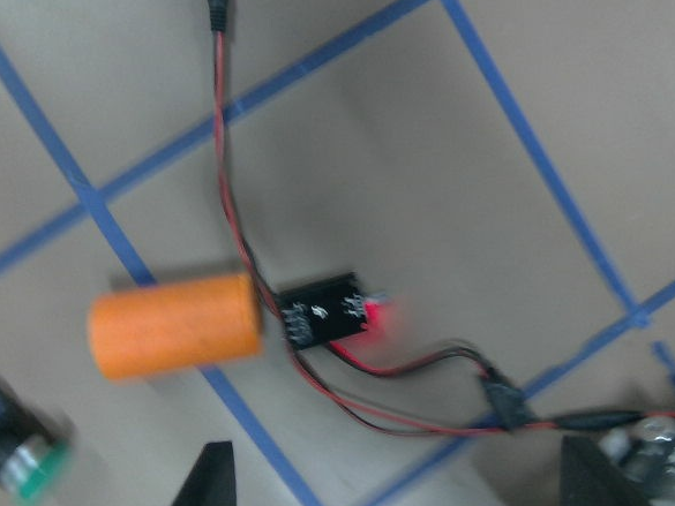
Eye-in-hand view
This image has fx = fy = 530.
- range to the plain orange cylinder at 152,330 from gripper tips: 0.16 m
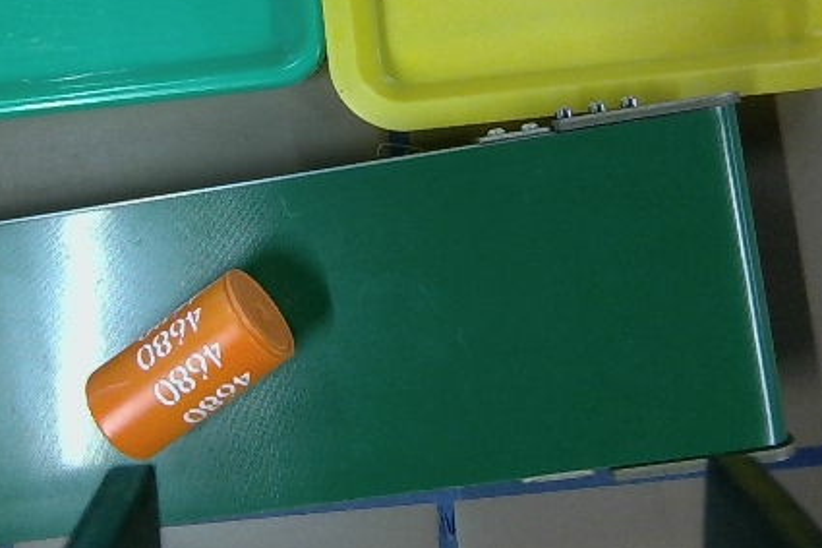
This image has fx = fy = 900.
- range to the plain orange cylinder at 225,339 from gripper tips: 0.23 m
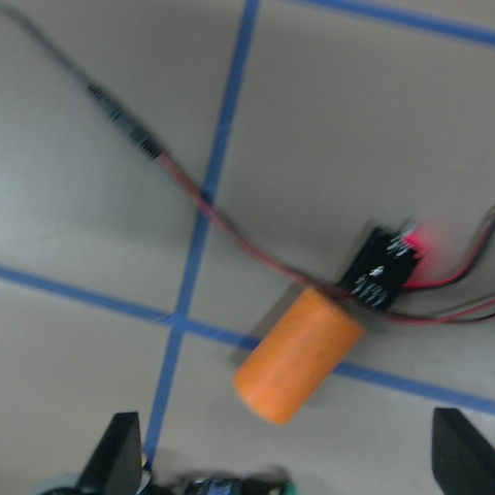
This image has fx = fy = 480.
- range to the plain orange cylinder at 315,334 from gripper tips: 0.12 m
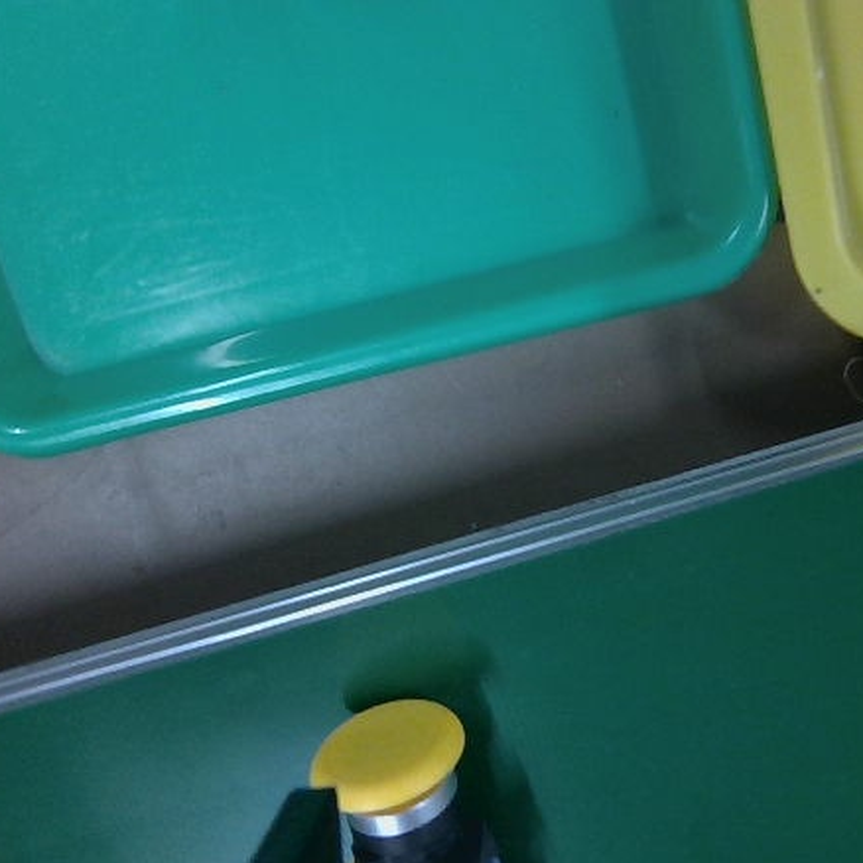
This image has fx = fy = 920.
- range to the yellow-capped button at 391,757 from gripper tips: 0.08 m
